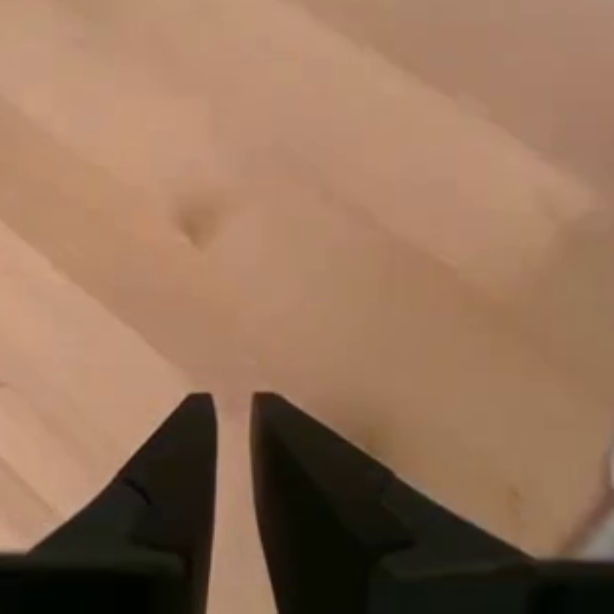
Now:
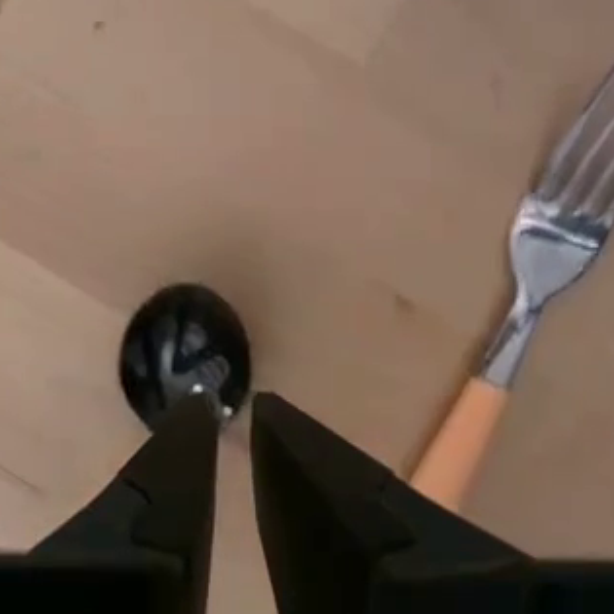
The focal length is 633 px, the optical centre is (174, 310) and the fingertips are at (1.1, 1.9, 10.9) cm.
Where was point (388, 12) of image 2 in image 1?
[524, 265]
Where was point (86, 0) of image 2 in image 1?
[282, 230]
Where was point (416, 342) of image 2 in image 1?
[519, 522]
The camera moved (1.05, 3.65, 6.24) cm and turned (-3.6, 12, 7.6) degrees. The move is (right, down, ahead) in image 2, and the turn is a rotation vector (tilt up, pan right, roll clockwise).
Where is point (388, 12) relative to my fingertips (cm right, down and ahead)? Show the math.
In image 1: (524, 265)
Lens distortion: small
With the camera's turn undone = (524, 265) rotated by (3.6, -12, -7.6) degrees = (359, 196)
Shift in y = 196 - 12 = 184 px
Pixels from centre = 196 - 310 = -114 px
Depth = (focal length × move down - pixels from centre × move ahead) / shift = (633 × 3.65 - (-114) × 6.24) / 184 = (2310.45 - (-711.36)) / 184 = 3021.81 / 184 = 16.4 cm
Right of the camera = (x - centre x) × depth / focal length = (388 - 174) × 16.4 / 633 = 5.5 cm
Down from the camera = (y - centre y) × depth / focal length = (12 - 310) × 16.4 / 633 = -7.7 cm
Offset = (right, down, depth) - fingertips = (5.5, -7.7, 16.4) - (1.1, 1.9, 10.9) = (4.4, -9.6, 5.5) cm
If I closed now, would that point be between the fingertips? no
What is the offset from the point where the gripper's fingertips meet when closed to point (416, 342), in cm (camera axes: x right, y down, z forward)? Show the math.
In image 1: (519, 522)
Lens distortion: small
With the camera's turn undone = (519, 522) rotated by (3.6, -12, -7.6) degrees = (378, 428)
Shift in y = 428 - 342 = 86 px
Pixels from centre = 428 - 310 = 118 px
Depth = (focal length × move down - pixels from centre × move ahead) / shift = (633 × 3.65 - 118 × 6.24) / 86 = (2310.45 - 736.32) / 86 = 1574.13 / 86 = 18.3 cm
Right of the camera = (x - centre x) × depth / focal length = (416 - 174) × 18.3 / 633 = 7.0 cm
Down from the camera = (y - centre y) × depth / focal length = (342 - 310) × 18.3 / 633 = 0.9 cm
Offset = (right, down, depth) - fingertips = (7.0, 0.9, 18.3) - (1.1, 1.9, 10.9) = (5.9, -1.0, 7.4) cm
If I closed now, would that point be between the fingertips? no
